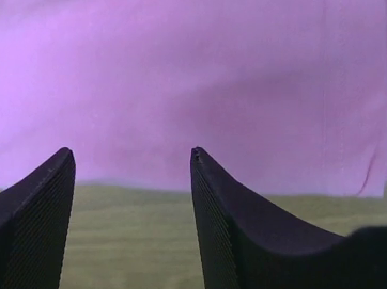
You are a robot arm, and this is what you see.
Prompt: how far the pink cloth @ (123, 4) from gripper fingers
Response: It measures 7.5 cm.

